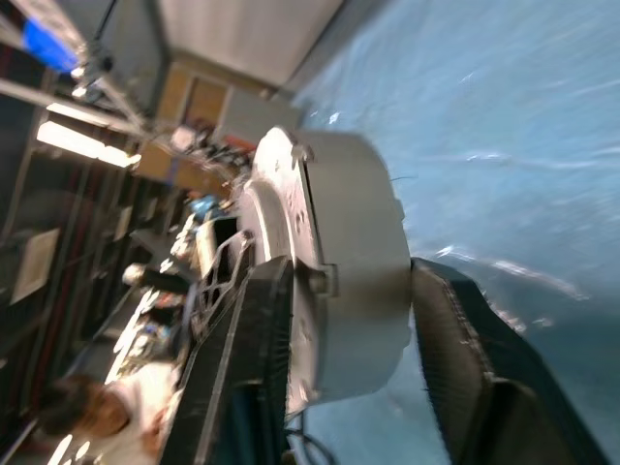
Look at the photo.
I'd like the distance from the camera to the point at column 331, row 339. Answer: Roughly 94 mm.
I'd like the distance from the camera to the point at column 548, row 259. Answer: Roughly 182 mm.
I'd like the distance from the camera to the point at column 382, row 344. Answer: Roughly 96 mm.
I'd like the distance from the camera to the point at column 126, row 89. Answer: Roughly 789 mm.
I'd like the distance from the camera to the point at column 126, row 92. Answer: Roughly 794 mm.
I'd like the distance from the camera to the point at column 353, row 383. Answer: Roughly 101 mm.
